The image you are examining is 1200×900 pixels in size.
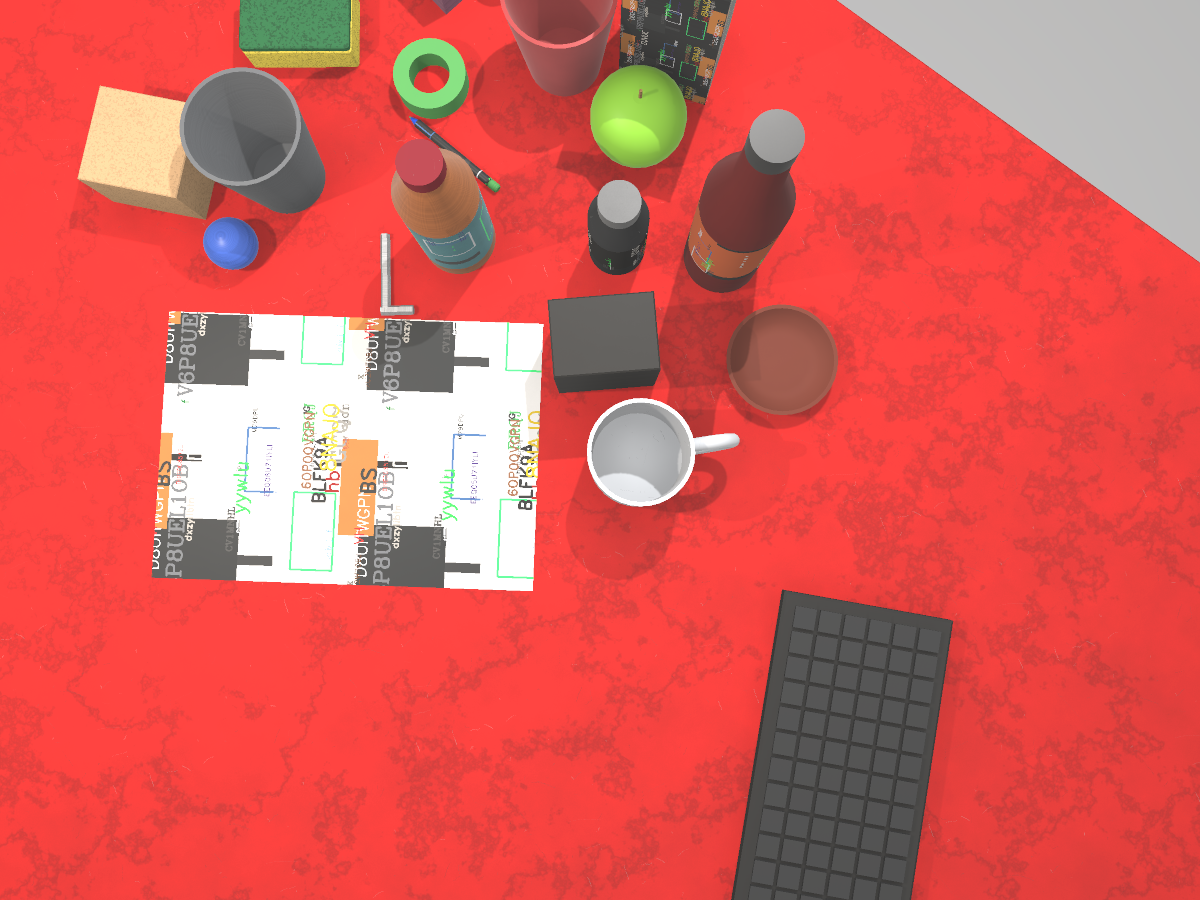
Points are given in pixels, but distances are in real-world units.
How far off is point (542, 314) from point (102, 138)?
0.351 metres

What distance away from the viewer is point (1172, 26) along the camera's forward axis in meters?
1.553

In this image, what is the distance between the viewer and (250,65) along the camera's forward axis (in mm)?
731

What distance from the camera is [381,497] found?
707 mm

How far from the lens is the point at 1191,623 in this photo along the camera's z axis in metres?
0.699

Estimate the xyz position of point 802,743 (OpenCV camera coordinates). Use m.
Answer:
(0.152, 0.220, 0.678)

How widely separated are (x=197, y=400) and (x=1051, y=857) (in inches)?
29.43

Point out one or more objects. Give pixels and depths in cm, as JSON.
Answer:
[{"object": "hex key", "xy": [387, 282], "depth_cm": 71.2}, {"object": "cup", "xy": [561, 27], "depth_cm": 72.8}]

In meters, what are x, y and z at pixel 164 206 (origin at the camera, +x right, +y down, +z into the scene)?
(-0.339, -0.190, 0.705)

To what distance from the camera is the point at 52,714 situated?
69.7cm

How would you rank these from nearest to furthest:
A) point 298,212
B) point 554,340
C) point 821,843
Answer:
point 554,340, point 821,843, point 298,212

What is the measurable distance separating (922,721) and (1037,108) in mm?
1275

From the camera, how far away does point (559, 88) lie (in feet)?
2.330

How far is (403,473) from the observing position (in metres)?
0.708

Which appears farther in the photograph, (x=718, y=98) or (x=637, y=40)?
(x=718, y=98)

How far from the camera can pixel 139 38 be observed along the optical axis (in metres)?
0.733

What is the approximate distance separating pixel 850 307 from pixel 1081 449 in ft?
0.693
